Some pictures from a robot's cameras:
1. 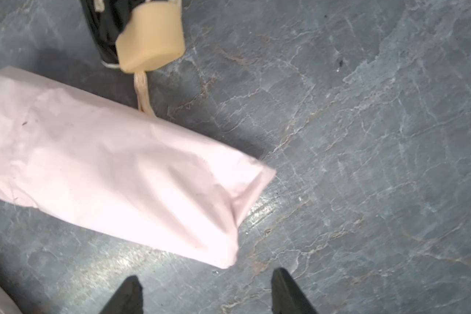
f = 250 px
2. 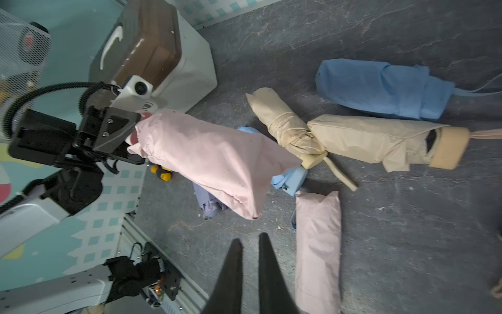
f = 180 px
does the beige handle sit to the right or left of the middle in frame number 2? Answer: right
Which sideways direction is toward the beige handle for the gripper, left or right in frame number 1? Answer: left
